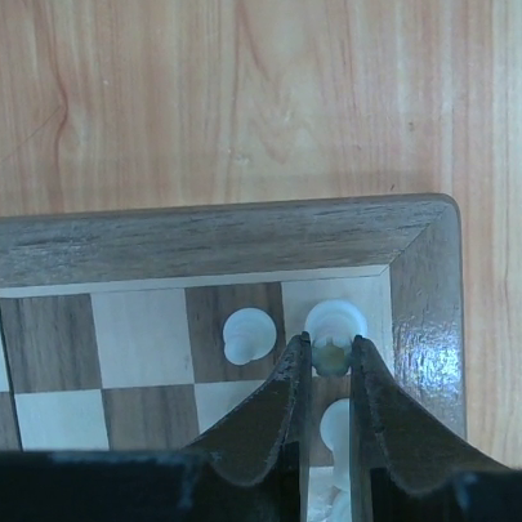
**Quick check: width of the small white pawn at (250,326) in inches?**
0.6 in

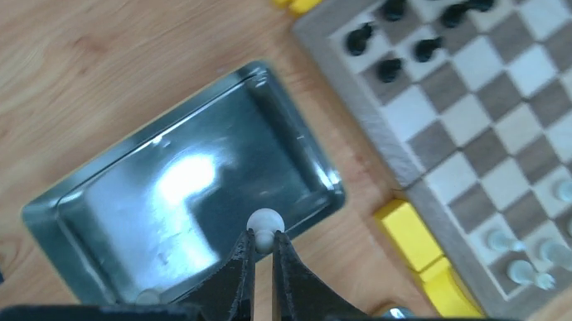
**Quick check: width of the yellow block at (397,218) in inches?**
1.0 in

